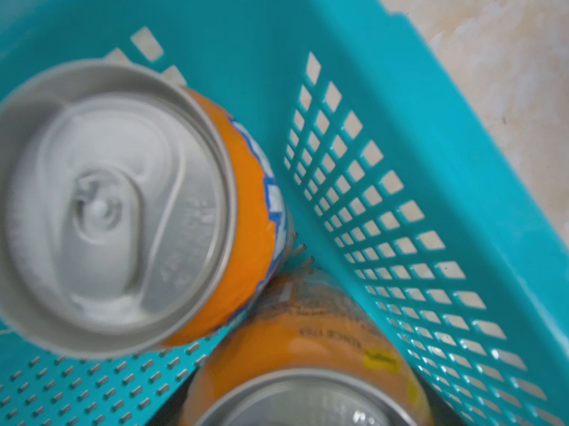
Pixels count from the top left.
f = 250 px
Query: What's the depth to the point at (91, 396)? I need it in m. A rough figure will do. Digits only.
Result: 0.16
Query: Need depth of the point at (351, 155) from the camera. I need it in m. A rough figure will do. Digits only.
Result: 0.09
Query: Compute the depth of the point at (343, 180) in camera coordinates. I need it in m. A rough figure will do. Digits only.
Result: 0.10
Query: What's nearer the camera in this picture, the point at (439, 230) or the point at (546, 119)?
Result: point at (439, 230)
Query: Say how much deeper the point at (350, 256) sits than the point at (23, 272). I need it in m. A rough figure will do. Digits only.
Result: 0.09
